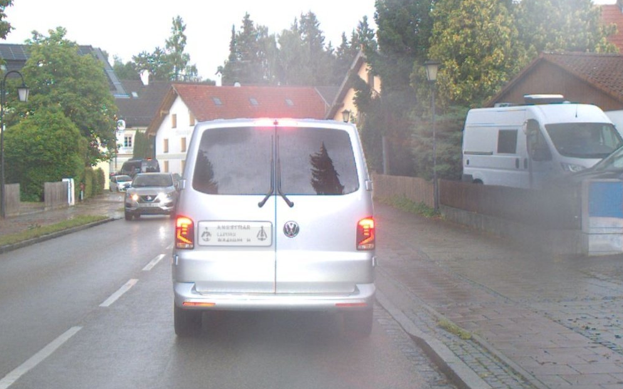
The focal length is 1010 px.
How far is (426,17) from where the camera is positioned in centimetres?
3352

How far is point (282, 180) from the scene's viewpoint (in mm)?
8751

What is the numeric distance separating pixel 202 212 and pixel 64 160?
41.3 metres

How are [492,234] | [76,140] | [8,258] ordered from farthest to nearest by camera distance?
[76,140], [492,234], [8,258]

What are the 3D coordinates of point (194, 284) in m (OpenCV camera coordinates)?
(-1.00, 0.74, 8.62)

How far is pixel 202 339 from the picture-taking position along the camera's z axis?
871 cm

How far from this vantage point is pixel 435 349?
855 cm

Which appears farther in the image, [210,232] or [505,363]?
[210,232]

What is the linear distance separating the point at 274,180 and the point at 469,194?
54.2 feet

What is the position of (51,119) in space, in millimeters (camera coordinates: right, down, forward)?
(-12515, -3450, 48125)

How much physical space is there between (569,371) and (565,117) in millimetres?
16210

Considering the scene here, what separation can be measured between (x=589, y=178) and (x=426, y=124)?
50.1 feet

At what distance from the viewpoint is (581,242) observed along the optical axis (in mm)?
17432

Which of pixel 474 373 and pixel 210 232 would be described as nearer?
pixel 474 373

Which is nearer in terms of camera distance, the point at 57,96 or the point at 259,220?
the point at 259,220

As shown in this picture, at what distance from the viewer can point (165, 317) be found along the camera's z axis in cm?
849

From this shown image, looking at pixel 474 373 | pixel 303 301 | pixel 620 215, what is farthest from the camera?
pixel 620 215

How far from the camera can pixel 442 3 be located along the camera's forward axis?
33.6m

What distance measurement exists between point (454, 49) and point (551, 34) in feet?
10.1

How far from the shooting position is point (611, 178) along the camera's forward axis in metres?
18.2

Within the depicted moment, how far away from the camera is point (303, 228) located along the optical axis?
8635mm

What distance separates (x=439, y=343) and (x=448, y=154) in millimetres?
21013

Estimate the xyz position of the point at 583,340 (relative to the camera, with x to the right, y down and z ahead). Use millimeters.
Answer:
(2269, 1162, 8613)
